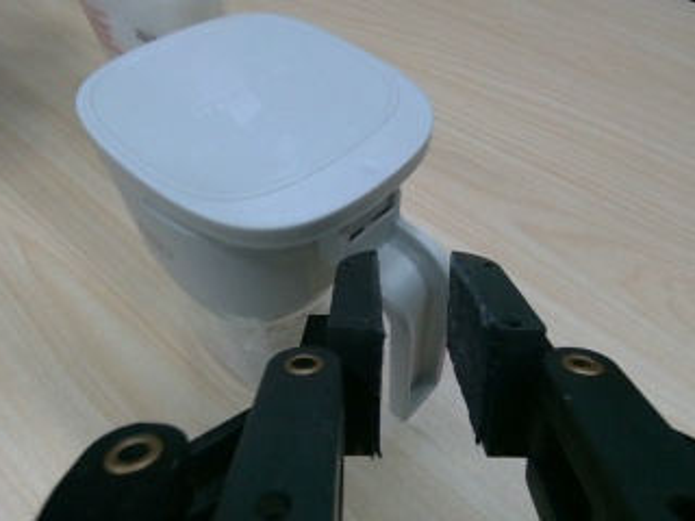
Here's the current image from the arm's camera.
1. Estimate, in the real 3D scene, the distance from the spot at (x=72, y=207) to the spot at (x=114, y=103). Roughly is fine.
about 6 inches
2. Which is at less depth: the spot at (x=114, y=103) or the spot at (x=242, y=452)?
the spot at (x=242, y=452)
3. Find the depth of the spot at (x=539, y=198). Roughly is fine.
about 10 inches
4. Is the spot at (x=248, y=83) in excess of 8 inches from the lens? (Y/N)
N
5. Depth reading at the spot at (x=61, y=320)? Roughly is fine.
about 8 inches
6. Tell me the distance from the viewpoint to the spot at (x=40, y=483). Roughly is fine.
about 7 inches
